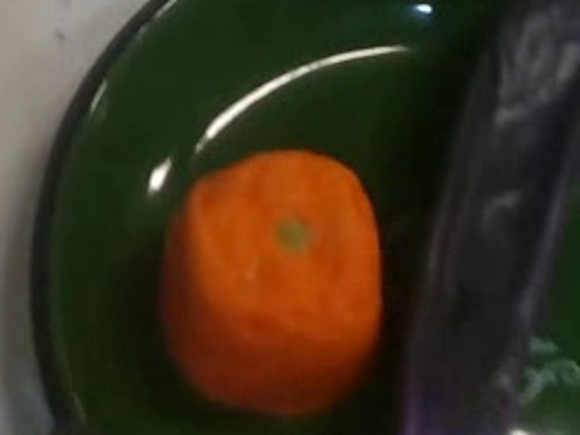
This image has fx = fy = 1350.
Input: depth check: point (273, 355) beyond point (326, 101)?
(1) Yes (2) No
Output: 2
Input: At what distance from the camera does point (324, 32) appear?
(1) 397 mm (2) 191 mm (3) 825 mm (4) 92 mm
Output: 1
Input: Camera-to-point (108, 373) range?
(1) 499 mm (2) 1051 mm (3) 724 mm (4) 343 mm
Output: 4
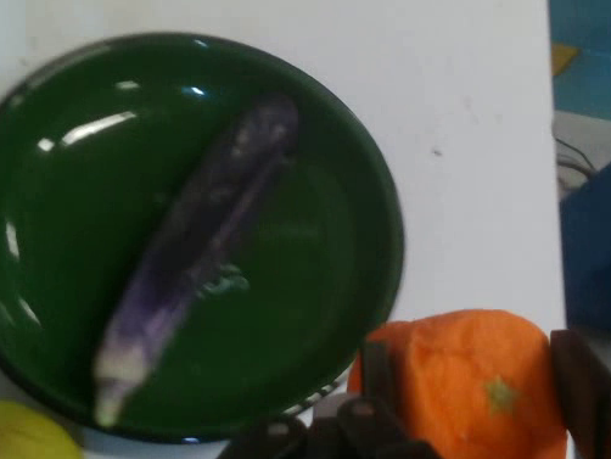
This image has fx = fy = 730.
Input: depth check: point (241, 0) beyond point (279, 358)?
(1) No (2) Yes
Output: 2
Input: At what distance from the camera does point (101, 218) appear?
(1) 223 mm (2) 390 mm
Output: 2
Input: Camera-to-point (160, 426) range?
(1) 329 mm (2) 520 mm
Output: 1
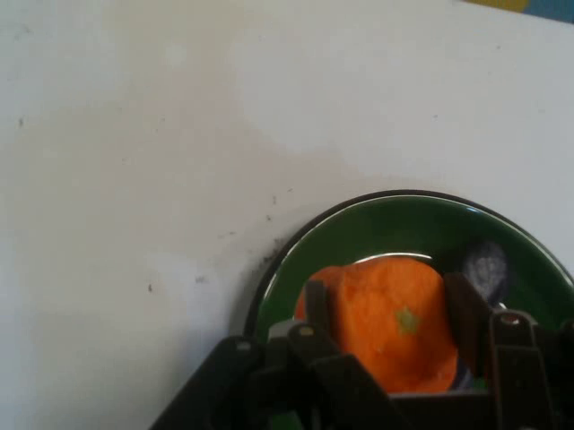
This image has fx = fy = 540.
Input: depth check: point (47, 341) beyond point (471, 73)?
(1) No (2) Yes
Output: 1
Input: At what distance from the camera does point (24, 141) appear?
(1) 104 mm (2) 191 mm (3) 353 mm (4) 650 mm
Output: 3
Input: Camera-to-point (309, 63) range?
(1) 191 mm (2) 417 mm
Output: 2
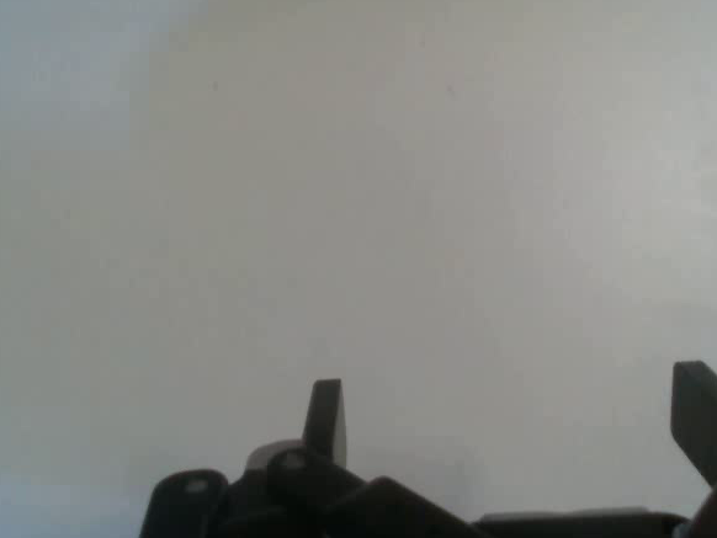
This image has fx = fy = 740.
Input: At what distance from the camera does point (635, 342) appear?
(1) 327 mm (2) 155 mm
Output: 1
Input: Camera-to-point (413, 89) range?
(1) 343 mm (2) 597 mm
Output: 1
